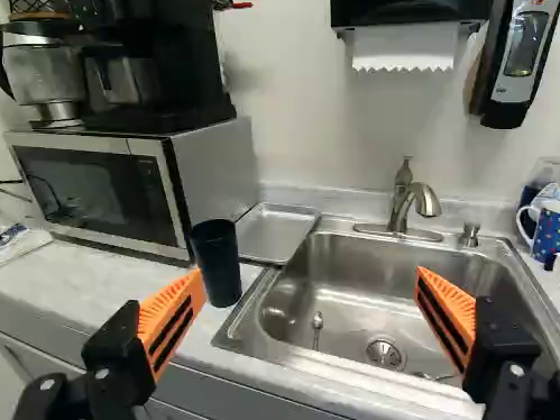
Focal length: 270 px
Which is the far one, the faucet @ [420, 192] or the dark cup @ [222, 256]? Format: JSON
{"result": "faucet"}
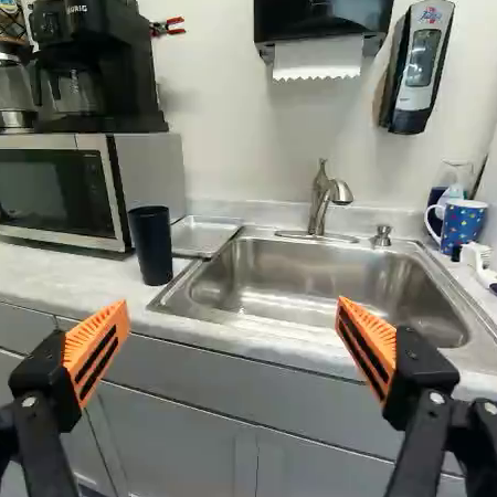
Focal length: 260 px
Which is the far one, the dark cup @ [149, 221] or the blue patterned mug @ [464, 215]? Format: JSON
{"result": "blue patterned mug"}
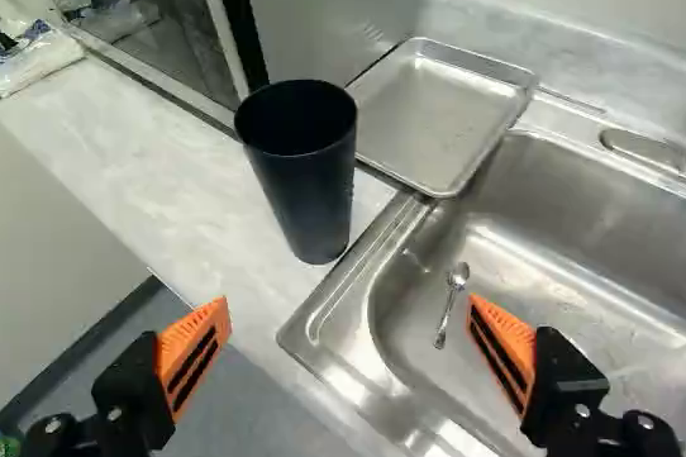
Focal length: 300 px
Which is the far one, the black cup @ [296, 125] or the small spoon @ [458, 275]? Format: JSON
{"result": "small spoon"}
